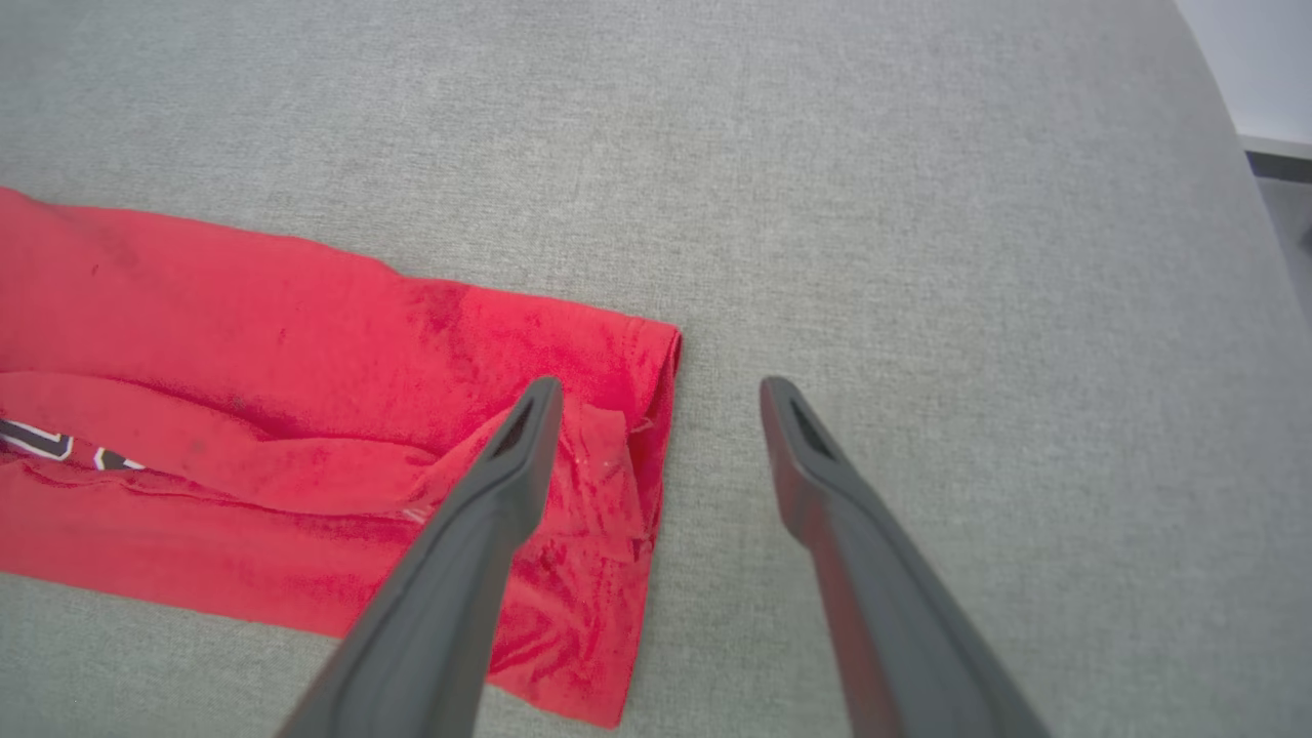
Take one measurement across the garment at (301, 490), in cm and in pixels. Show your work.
Physical size ≈ 13.6 cm
Edge pixels: (271, 622), (356, 256)
Size in pixels = √((356 - 271)² + (622 - 256)²) = 376 px
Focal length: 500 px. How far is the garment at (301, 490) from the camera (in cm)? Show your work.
Depth = focal length × physical size / size in pixels = 500 × 13.6 / 376 = 18.1 cm
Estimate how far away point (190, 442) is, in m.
0.175
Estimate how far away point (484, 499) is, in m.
0.077
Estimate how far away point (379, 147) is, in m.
0.230
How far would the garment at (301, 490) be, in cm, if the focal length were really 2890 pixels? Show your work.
Depth = focal length × physical size / size in pixels = 2890 × 13.6 / 376 = 104.5 cm
